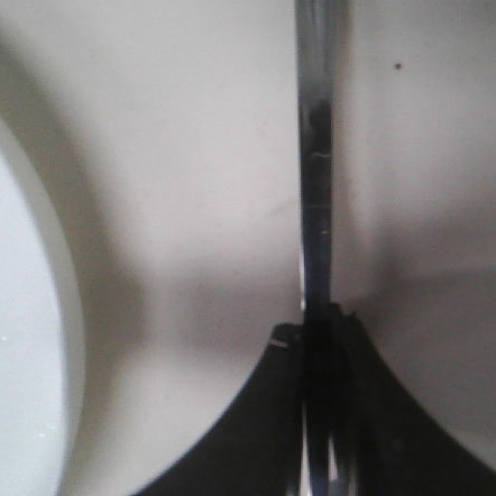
Along the gripper's pointing direction, how far is the fingertip plane from the round white plate @ 17,313 (cm)? Roughly is fine. approximately 2 cm
Estimate how far the round white plate @ 17,313 sits to the left or right of the gripper tips. Give it in cm. Roughly is fine. 8 cm to the left
